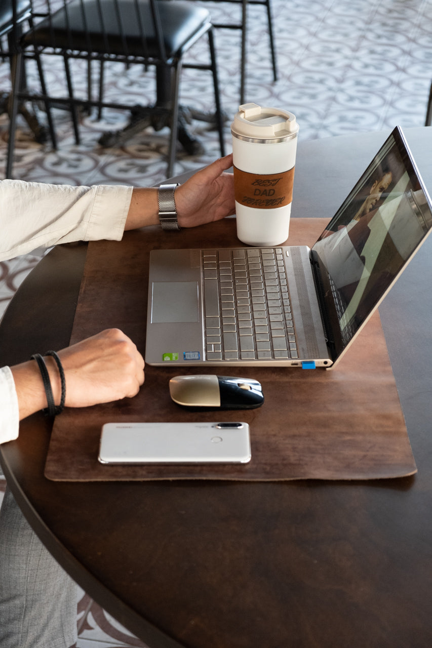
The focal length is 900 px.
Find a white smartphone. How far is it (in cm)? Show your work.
Location: (175, 442)
Endpoints: (100, 444), (249, 442)
Span in the image = √((249 − 100)² + (444 − 442)²) = 149 px
Real span ≈ 15.5 cm
Depth = focal length × real span / span in the image = 900 × 15.5 / 149 = 93.6 cm
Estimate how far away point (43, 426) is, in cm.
97.9
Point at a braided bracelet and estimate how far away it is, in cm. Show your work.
Location: (48, 383)
Endpoints: (46, 351), (56, 413)
Span in the image = √((56 − 46)² + (413 − 351)²) = 63 px
Real span ≈ 6.9 cm
Depth = focal length × real span / span in the image = 900 × 6.9 / 63 = 98.6 cm
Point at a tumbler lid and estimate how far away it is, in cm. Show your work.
Location: (263, 124)
Endpoints: (233, 122), (298, 127)
Span in the image = √((298 − 233)² + (127 − 122)²) = 65 px
Real span ≈ 8.2 cm
Depth = focal length × real span / span in the image = 900 × 8.2 / 65 = 113.5 cm
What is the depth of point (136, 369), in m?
1.00
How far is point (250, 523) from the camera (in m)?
0.88
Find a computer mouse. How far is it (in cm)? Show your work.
Location: (216, 392)
Endpoints: (169, 389), (263, 396)
Span in the image = √((263 − 169)² + (396 − 389)²) = 94 px
Real span ≈ 10.2 cm
Depth = focal length × real span / span in the image = 900 × 10.2 / 94 = 97.7 cm
